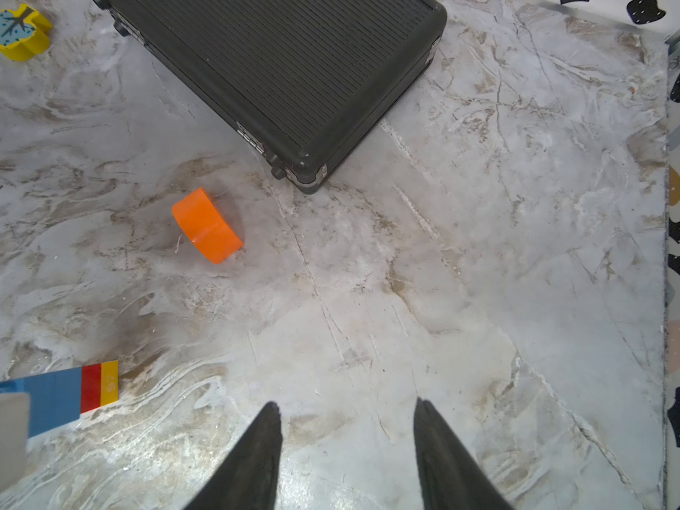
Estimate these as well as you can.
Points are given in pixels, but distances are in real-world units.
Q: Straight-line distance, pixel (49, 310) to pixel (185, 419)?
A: 16 cm.
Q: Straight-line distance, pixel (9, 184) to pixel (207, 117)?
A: 20 cm.
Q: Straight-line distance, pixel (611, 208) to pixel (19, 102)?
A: 64 cm.
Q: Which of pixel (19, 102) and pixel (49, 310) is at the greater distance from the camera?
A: Pixel (19, 102).
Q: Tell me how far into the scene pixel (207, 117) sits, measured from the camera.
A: 31 cm.
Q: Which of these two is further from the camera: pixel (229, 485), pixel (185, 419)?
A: Pixel (185, 419).
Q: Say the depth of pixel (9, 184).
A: 29 cm.
